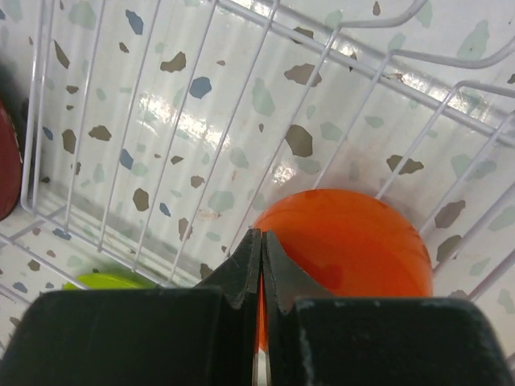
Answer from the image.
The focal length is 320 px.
- What's the along-axis gap between the gripper tips and the red plate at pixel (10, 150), in centimetres? Digits only.
= 9.7
- can u tell if the red plate is left or right of gripper
= left
